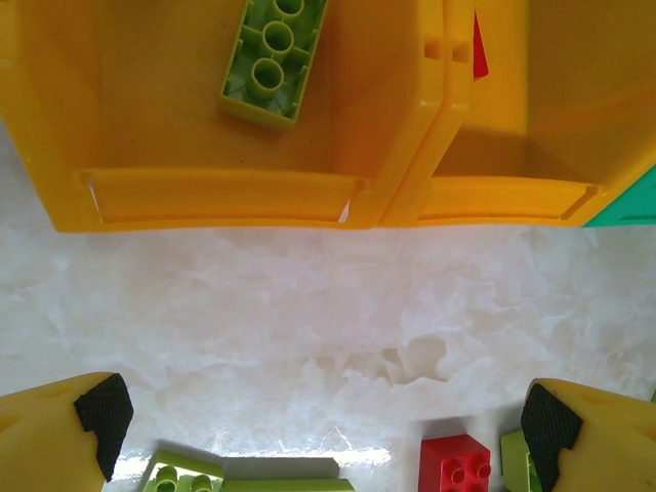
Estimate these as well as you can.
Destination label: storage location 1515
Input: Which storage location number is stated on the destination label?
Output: Location 1515
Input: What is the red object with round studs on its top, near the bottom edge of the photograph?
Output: A toy building brick
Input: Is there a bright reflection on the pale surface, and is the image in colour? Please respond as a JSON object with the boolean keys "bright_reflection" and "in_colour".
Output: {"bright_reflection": true, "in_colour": true}
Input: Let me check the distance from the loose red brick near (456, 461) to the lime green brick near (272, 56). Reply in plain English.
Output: The Euclidean distance from the loose red brick near (456, 461) to the lime green brick near (272, 56) measures 0.215 m.
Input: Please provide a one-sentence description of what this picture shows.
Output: Two yellow gripper fingers are positioned above a pale marbled surface, with green and red toy bricks along the lower edge and orange-yellow bins at the top, one of which holds a green brick.
